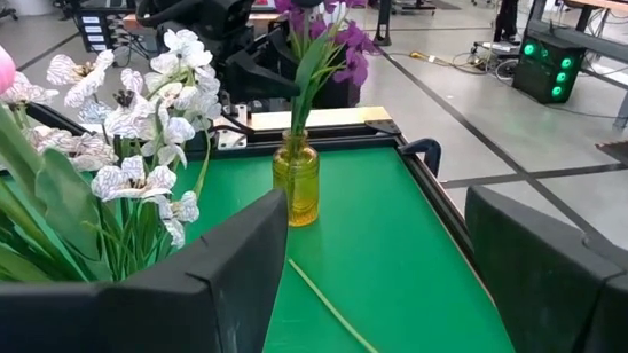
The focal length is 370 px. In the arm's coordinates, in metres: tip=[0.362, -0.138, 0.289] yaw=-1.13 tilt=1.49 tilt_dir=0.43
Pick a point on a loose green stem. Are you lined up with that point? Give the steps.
Loose green stem: at (328, 306)
Where the gripper would land if lowered straight down: below the image
Error right in the image: about -0.002 m
Error up in the image: about 0.204 m
Image right, in the arm's axes = (cos(yaw), sin(yaw)) = (cos(-1.13), sin(-1.13)) = (0.427, -0.904)
Image up, in the arm's axes = (-sin(yaw), cos(yaw)) = (0.904, 0.427)
Move = error right * image right + error up * image up = -0.002 * (0.427, -0.904) + 0.204 * (0.904, 0.427) = (0.184, 0.089) m
New position = tip + move = (0.362, -0.138) + (0.184, 0.089) = (0.546, -0.049) m
Length of the move = sqrt(0.184^2 + 0.089^2) = 0.204 m
Lined up (within 0.02 m)? 0.204 >= 0.02, so no
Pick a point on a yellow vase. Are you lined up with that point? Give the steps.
Yellow vase: at (295, 174)
Where the gripper would land if lowered straight down: below the image
Error right in the image: about -0.051 m
Error up in the image: about 0.333 m
Image right, in the arm's axes = (cos(yaw), sin(yaw)) = (cos(-1.13), sin(-1.13)) = (0.427, -0.904)
Image up, in the arm's axes = (-sin(yaw), cos(yaw)) = (0.904, 0.427)
Move = error right * image right + error up * image up = -0.051 * (0.427, -0.904) + 0.333 * (0.904, 0.427) = (0.279, 0.188) m
New position = tip + move = (0.362, -0.138) + (0.279, 0.188) = (0.641, 0.050) m
Length of the move = sqrt(0.279^2 + 0.188^2) = 0.336 m
Lined up (within 0.02 m)? 0.336 >= 0.02, so no
